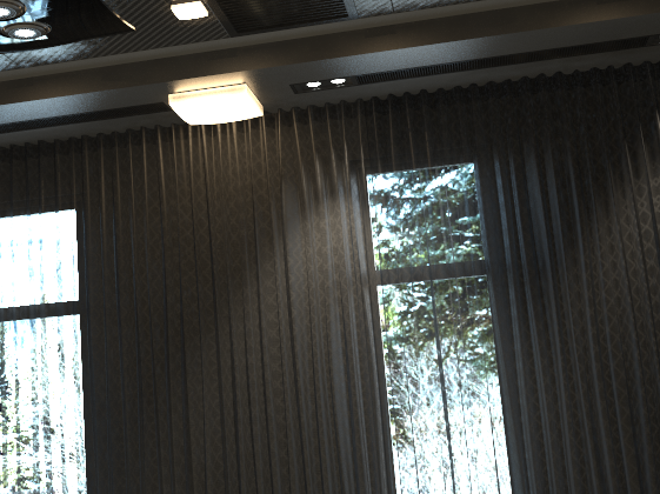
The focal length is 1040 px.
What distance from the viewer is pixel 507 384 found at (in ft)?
20.8

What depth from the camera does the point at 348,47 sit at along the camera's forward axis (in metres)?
6.08

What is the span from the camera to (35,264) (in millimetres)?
6965

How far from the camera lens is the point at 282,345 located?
6.59m

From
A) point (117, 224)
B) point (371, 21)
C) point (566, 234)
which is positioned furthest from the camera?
point (117, 224)

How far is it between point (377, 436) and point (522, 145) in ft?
6.71

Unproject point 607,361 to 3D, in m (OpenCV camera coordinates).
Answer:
(1.66, 0.69, 6.43)

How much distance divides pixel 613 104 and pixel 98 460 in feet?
12.9

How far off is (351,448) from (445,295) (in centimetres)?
112

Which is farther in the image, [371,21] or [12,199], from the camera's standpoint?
[12,199]

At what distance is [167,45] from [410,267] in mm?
2028

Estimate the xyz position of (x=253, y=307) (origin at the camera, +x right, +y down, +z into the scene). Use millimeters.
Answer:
(-499, 394, 6790)

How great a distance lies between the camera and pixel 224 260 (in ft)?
22.4

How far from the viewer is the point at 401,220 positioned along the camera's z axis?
21.8 feet

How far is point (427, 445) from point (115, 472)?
1992mm

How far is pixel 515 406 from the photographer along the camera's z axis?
635 centimetres

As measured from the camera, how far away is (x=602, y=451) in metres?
6.26

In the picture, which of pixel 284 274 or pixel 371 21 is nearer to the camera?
pixel 371 21

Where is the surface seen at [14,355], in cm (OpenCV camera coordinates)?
(-210, 73, 686)

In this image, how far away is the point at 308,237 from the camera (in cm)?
667

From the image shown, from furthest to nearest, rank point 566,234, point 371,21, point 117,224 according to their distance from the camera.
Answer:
point 117,224
point 566,234
point 371,21

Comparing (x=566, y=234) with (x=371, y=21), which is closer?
(x=371, y=21)

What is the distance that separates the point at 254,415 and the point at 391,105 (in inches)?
84.8
